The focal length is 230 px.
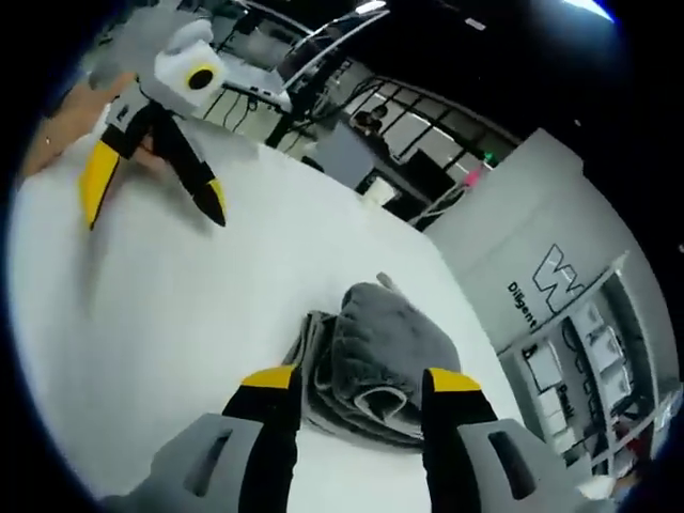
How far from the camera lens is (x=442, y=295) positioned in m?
0.599

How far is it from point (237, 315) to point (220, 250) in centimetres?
7.6

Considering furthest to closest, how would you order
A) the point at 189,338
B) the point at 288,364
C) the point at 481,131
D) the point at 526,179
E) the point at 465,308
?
the point at 481,131
the point at 526,179
the point at 465,308
the point at 288,364
the point at 189,338

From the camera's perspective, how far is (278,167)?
1.360ft

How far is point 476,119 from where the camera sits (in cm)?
279.6

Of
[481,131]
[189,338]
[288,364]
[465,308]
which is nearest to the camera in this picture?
[189,338]

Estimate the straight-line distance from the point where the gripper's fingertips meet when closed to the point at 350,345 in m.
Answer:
0.022

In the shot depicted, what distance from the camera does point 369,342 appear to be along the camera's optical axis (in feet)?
0.483

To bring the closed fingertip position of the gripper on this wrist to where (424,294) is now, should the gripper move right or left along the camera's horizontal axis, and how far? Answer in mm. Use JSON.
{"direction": "right", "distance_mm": 154}

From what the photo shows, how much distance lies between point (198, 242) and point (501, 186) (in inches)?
105.03

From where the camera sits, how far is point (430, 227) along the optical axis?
2556 millimetres

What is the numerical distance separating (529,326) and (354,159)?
2463 mm

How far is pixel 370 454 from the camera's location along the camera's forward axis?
16.6 cm

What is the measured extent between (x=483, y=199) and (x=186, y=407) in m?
2.685

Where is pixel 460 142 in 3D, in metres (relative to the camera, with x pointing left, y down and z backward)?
(-1.755, -2.051, -3.053)

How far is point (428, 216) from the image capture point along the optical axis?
252.6 cm

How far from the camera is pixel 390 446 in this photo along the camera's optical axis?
185mm

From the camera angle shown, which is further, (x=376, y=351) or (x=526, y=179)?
(x=526, y=179)

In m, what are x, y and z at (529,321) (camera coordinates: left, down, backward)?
(-1.784, 0.560, -1.747)

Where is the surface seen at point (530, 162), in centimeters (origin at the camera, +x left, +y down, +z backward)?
(-195.8, -114.8, -174.5)

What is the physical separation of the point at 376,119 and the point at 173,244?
10.093 ft

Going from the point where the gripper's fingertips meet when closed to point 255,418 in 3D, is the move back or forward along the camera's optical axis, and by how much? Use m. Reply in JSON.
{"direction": "back", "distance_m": 0.066}

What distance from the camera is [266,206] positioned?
1.012ft

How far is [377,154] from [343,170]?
0.391 metres

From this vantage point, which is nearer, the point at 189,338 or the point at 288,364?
the point at 189,338

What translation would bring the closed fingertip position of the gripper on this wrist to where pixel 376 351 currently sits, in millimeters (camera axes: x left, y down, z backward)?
(-4, 1, -15)

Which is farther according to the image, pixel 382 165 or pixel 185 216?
pixel 382 165
